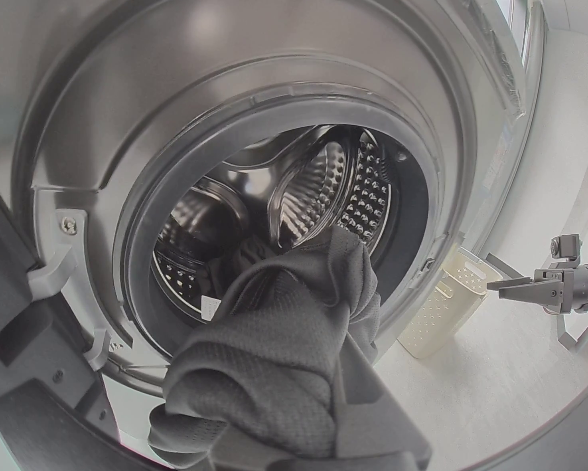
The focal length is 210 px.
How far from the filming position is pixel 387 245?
274mm

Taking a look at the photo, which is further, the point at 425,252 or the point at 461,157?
the point at 425,252

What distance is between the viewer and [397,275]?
0.262 metres

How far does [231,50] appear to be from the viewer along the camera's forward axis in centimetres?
6.9

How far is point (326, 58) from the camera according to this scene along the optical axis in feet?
0.276

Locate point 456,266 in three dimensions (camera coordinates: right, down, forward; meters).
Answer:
(0.722, 0.156, 0.761)

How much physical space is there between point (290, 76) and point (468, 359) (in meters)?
1.072

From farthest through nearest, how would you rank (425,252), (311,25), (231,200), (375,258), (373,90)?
1. (231,200)
2. (375,258)
3. (425,252)
4. (373,90)
5. (311,25)

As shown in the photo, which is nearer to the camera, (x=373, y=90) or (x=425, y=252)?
(x=373, y=90)

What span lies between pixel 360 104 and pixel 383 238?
0.212 meters

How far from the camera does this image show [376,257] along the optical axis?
0.295 m

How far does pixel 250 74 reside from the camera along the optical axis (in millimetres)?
79

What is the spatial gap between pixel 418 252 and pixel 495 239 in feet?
7.304

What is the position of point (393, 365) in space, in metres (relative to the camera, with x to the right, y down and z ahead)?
(0.322, 0.447, 0.590)

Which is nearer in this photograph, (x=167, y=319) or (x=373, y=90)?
(x=373, y=90)

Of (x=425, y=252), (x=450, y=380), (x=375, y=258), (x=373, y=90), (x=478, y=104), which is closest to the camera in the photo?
(x=373, y=90)

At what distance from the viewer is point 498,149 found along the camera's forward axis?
19.4cm

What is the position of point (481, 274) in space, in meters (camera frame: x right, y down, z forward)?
(0.777, 0.183, 0.661)

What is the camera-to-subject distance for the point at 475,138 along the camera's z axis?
0.525 feet

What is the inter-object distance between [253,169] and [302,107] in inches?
12.12

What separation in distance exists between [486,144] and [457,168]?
2.62 inches

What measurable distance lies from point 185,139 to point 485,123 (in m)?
0.284

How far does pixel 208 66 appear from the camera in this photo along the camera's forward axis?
70 millimetres
